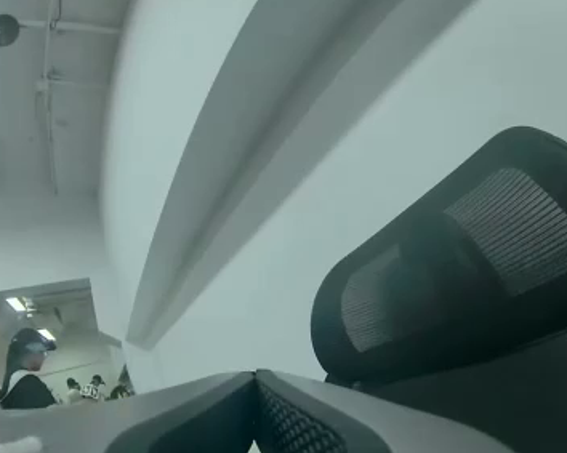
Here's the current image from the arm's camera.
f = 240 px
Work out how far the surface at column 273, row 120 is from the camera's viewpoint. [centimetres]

I'd estimate 55.4 centimetres.

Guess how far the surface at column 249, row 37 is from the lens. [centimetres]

Approximately 37.5 centimetres.

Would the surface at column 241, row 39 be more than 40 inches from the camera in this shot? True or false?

false

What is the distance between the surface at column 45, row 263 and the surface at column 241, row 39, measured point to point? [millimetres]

Roughly 2548 millimetres in a straight line.

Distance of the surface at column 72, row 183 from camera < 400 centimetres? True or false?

true

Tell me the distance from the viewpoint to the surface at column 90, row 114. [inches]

66.1 inches or so.

